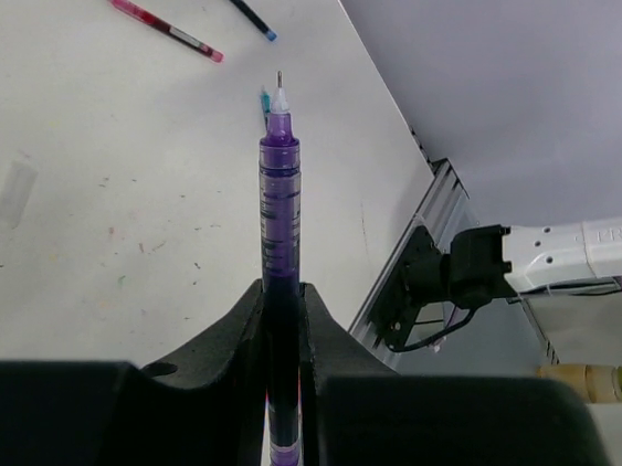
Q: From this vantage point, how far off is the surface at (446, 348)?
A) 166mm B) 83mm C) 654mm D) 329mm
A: C) 654mm
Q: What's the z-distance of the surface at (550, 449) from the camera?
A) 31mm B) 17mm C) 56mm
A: A) 31mm
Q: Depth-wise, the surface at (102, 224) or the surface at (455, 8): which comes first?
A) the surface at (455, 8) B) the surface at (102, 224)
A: B) the surface at (102, 224)
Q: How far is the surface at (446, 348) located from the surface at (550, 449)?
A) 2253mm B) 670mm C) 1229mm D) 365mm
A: B) 670mm
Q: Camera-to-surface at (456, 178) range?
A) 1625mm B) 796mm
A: B) 796mm
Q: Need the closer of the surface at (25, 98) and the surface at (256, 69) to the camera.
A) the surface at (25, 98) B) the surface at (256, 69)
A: A) the surface at (25, 98)
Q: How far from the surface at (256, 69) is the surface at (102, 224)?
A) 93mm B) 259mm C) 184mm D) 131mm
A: B) 259mm
